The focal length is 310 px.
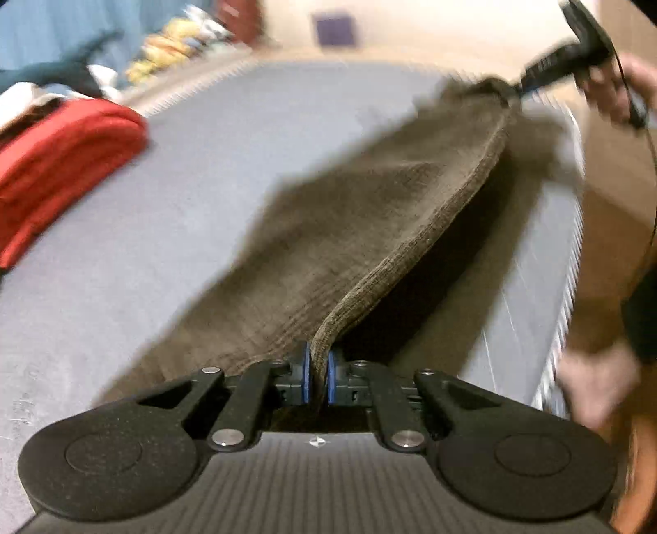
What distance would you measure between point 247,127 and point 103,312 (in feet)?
1.677

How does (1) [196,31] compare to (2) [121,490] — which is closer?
(2) [121,490]

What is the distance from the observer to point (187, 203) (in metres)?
0.445

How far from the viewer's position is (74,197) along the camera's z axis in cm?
59.6

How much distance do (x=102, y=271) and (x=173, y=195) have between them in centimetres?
18.5

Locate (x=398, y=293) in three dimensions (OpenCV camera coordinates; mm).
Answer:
(69, 18, 263)

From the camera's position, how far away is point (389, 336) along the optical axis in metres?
0.232

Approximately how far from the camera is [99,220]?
49.7 centimetres

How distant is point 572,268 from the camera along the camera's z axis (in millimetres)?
240

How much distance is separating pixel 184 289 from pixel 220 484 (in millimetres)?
302

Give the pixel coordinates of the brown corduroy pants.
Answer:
[349, 230]

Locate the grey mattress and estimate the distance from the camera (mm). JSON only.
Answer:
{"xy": [123, 255], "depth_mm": 390}

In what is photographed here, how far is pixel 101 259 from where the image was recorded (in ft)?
1.305

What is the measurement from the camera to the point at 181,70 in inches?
42.30

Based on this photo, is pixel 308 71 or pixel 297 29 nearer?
pixel 308 71

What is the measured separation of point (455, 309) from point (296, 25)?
180.9 centimetres

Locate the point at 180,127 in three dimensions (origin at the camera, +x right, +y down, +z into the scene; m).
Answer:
(-0.428, -0.445, 0.787)

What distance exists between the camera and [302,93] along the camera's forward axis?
2.487 ft

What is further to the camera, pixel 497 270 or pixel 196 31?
pixel 196 31
